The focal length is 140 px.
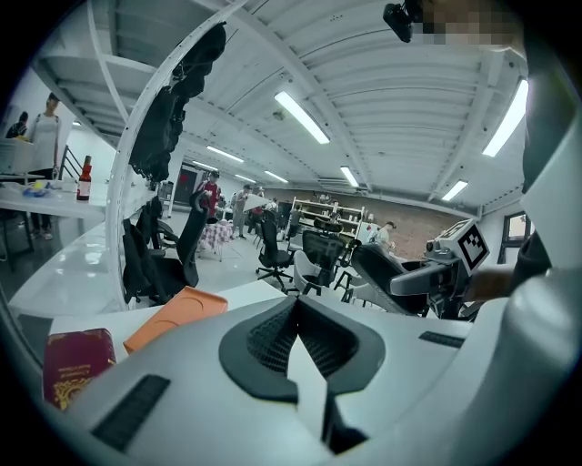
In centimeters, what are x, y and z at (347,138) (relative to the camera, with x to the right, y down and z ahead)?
(102.7, -170.3, 216.9)

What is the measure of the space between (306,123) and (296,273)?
80.59 inches

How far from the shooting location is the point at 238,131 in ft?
9.222

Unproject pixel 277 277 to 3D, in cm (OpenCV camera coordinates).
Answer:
(-22.4, 72.2, 206.7)

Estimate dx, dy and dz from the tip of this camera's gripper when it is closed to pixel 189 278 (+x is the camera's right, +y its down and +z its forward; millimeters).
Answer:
(-774, 300, 749)

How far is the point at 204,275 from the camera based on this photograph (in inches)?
68.52

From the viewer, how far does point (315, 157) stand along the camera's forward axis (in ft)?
11.364

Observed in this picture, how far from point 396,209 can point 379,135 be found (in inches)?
117.81

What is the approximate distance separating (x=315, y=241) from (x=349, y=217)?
3405 millimetres

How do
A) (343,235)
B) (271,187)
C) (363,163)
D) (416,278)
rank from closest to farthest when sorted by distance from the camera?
(416,278), (363,163), (343,235), (271,187)

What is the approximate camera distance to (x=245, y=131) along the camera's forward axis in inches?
99.79

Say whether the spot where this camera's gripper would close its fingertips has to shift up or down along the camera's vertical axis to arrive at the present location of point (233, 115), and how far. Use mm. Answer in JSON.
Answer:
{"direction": "up", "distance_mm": 2415}

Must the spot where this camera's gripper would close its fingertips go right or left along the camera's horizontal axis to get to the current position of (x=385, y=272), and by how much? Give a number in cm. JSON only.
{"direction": "right", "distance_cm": 13.6}

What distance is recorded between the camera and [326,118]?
1902mm

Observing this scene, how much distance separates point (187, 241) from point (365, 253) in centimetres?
117.5

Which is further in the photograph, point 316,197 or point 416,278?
point 316,197

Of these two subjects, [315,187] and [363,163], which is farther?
[315,187]

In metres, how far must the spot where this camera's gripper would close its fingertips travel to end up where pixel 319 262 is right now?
1.653

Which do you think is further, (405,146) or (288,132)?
(288,132)

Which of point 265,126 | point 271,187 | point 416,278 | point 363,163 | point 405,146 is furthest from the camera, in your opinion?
point 271,187

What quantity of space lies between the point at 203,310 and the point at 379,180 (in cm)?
475.1

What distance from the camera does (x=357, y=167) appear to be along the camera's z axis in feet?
10.074

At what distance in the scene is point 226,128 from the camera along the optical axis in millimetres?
2712

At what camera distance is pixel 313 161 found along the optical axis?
149.13 inches

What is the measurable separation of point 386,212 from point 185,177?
7.130 metres

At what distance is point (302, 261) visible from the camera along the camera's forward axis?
139.6 centimetres

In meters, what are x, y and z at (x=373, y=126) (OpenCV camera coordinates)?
(1.329, -1.706, 1.748)
